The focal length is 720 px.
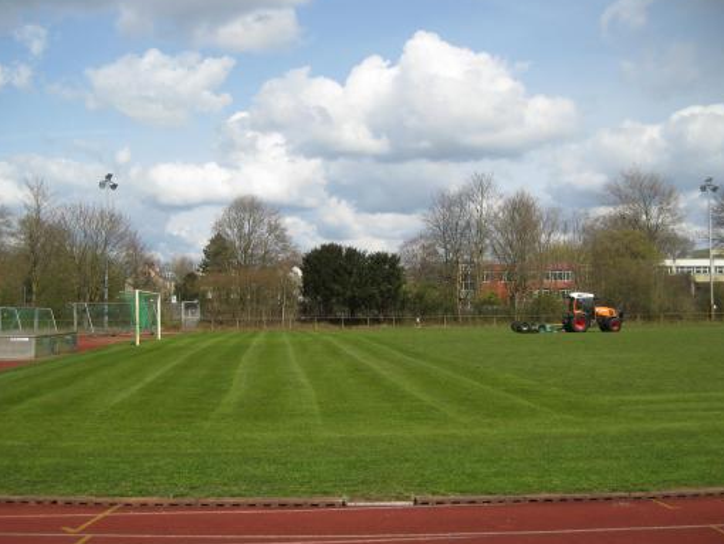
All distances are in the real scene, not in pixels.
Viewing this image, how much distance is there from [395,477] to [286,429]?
4584mm

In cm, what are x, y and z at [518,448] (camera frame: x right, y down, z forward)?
(266, 299, 1222)

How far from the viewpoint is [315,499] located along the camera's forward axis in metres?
9.20

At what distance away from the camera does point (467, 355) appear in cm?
3113

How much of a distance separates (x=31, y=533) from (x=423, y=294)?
66.9m

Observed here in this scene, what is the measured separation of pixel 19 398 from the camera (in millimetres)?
18588

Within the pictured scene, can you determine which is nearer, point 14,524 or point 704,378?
point 14,524

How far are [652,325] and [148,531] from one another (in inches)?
2435

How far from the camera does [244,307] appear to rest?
72946 millimetres

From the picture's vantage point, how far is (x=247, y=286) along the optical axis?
240 ft

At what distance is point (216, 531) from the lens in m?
8.15

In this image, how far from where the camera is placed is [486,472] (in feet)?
34.5

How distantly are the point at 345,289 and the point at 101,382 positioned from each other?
50.2m

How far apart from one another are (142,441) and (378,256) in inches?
2419

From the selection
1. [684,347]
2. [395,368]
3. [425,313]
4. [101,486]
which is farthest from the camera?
[425,313]

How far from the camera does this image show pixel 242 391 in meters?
19.9

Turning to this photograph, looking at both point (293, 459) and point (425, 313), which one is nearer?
point (293, 459)

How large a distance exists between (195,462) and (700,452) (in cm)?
811

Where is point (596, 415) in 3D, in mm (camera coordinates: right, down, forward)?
(5073, 3098, 15532)

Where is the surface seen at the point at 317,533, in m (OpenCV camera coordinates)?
(-0.50, 2.91, 8.05)

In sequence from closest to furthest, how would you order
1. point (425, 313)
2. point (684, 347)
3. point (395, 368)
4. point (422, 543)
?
point (422, 543), point (395, 368), point (684, 347), point (425, 313)

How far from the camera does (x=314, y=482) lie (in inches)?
397

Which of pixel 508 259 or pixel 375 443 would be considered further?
pixel 508 259
